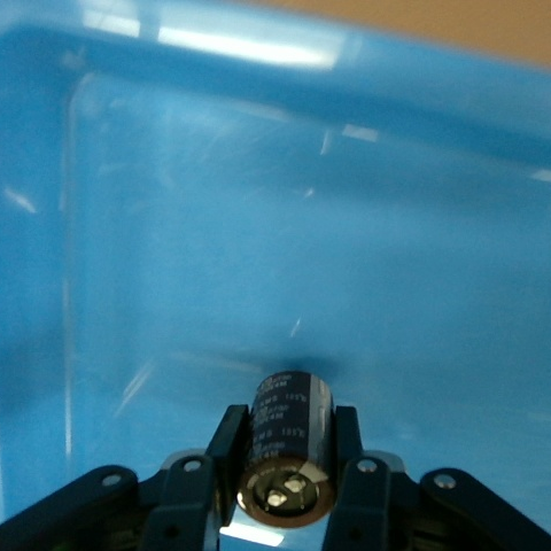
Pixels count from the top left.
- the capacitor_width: 1.0 inches
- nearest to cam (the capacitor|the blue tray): the capacitor
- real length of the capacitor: 1.9 inches
